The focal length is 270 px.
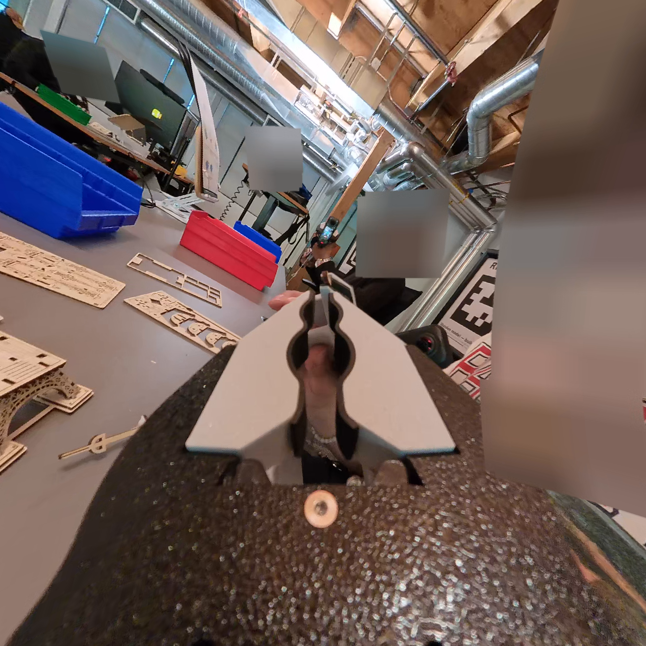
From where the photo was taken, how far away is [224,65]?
4.859m

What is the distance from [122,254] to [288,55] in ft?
16.420

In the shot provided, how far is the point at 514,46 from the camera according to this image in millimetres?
2446

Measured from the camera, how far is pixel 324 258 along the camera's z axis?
2383mm

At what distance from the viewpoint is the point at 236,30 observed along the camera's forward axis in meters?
4.671

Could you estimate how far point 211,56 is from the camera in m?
4.821

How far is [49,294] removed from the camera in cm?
28.8

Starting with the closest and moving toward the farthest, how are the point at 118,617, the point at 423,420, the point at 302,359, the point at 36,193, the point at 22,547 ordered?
the point at 118,617
the point at 423,420
the point at 302,359
the point at 22,547
the point at 36,193

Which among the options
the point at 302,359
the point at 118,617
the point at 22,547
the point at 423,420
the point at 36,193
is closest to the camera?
the point at 118,617

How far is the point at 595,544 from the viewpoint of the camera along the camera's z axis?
0.662 feet

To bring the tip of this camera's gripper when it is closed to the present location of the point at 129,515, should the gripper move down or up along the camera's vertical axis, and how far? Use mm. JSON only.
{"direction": "down", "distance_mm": 52}

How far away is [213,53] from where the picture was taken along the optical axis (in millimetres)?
4721

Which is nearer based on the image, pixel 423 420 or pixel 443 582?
pixel 443 582

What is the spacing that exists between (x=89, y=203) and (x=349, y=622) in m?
0.732

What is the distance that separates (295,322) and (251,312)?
0.533 meters

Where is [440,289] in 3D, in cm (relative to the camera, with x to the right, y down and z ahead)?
(170.2, -47.8, 391.1)

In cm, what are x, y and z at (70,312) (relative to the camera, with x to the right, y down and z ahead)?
(-26.5, -1.1, 28.4)

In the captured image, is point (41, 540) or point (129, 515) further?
point (41, 540)

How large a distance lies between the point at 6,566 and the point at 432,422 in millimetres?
200

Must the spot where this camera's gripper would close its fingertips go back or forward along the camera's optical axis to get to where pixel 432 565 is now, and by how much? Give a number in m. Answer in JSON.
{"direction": "back", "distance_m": 0.109}

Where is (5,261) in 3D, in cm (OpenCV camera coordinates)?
(-34.0, -6.6, 29.0)

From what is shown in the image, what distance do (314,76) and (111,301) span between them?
16.474ft

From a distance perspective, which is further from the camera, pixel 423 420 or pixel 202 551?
pixel 423 420

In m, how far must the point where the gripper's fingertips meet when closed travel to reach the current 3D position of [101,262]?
0.433

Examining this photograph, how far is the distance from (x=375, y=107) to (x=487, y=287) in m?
3.379

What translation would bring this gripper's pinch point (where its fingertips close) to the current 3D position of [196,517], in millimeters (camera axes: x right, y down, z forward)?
(-23, 49, -104)

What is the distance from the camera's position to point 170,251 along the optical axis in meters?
0.660
